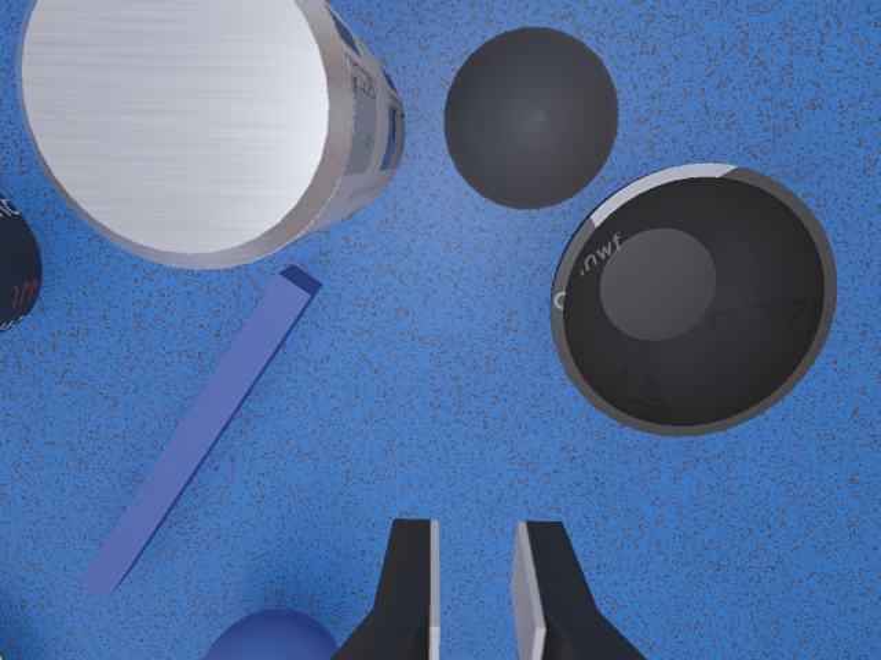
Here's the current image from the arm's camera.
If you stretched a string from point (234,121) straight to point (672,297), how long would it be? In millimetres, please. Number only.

183

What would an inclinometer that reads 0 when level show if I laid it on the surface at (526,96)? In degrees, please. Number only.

12

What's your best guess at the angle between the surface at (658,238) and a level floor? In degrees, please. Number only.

0

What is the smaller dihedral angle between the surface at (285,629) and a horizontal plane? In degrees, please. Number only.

88

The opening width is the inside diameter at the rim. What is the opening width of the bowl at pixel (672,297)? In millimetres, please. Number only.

85

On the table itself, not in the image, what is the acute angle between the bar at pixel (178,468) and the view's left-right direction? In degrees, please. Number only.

55

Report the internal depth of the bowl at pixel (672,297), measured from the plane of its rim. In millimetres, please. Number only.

38

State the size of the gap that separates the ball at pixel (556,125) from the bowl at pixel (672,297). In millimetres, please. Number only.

7

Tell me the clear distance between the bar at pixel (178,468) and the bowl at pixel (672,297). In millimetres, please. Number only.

87

